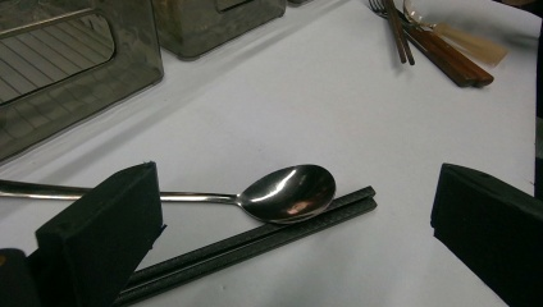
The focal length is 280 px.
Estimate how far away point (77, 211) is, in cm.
6.1
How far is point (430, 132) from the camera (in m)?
0.22
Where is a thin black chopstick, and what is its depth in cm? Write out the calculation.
Pixel: (188, 266)
Edge pixels: (239, 234), (247, 257)
Apparent size = √((247 - 239)² + (257 - 234)²) = 24 px
Actual size ≈ 1.2 cm
Distance = focal length · actual size / apparent size = 280 · 1.2 / 24 = 14.0 cm
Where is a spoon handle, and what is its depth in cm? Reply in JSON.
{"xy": [14, 188], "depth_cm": 14.2}
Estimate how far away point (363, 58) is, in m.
0.28
